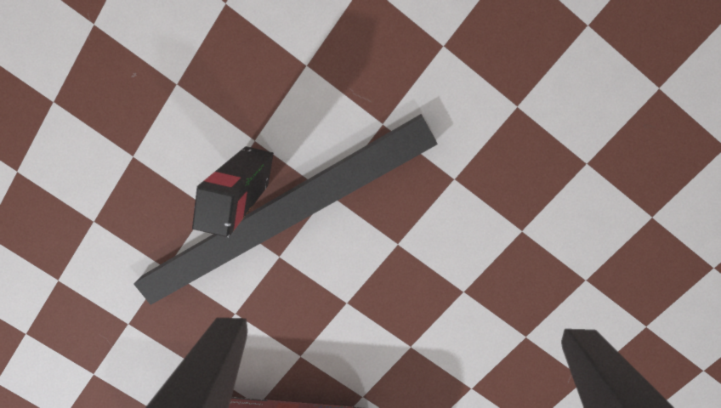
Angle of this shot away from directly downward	20°
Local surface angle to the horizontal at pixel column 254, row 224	0°
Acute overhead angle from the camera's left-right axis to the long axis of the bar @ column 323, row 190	31°
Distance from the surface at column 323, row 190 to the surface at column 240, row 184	2 in
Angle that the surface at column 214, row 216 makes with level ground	0°
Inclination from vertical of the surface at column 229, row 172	0°
